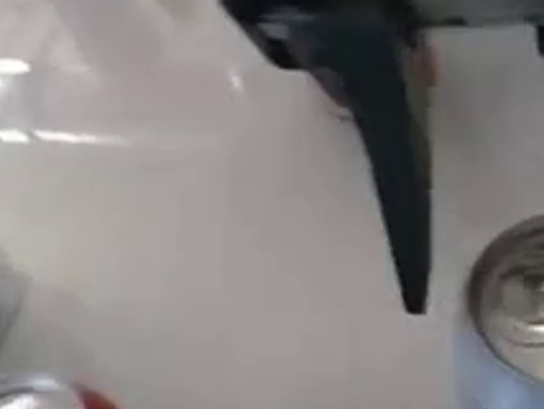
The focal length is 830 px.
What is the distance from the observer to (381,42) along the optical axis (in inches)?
8.34

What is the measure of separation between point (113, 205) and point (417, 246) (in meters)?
0.28

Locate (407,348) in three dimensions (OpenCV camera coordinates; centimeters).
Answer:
(6.0, 6.4, 35.9)

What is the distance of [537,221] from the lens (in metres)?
0.23

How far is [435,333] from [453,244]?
0.05m

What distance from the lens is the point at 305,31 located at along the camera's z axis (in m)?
0.21

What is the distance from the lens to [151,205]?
1.494 ft

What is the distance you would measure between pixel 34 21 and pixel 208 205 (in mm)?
240

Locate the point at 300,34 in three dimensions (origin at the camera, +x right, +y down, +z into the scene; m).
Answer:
(0.007, -0.042, 0.216)

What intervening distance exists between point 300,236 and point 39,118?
0.686 ft

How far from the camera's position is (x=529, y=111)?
0.42 m

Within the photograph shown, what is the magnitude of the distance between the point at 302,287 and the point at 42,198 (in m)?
0.18

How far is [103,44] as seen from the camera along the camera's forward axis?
56.2 cm

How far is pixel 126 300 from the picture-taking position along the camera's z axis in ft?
1.37

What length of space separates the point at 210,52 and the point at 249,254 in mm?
163

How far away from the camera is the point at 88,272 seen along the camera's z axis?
0.44 m

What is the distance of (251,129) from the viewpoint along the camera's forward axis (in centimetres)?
47.3

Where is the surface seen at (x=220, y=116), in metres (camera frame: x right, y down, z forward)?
(-0.029, -0.049, 0.485)
